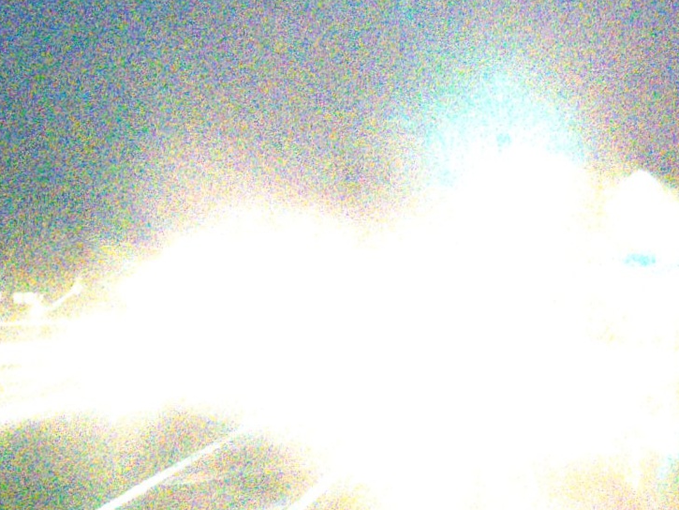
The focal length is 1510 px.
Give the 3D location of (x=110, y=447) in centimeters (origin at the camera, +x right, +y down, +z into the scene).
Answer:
(-241, 196, 1658)

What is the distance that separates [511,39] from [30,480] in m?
31.8

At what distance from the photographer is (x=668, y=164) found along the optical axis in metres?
43.0

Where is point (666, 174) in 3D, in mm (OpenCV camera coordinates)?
(9410, -2233, 43002)

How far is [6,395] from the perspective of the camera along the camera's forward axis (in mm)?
22648

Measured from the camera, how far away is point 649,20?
42.8 m

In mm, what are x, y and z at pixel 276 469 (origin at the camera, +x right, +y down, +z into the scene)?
(-602, 1980, 14850)

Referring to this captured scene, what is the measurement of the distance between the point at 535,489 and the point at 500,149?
31.4 meters

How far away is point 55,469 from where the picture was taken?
1424 centimetres

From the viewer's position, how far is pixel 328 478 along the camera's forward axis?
1381 centimetres

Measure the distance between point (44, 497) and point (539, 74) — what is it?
32745mm

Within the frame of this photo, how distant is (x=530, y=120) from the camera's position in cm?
4353

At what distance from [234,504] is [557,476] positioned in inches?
112

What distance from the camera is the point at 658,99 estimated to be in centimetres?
4291

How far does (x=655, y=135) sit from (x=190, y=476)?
31.3 metres

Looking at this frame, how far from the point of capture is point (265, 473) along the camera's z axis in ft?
47.1

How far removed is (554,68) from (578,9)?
1737mm

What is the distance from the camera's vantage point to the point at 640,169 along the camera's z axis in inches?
1700
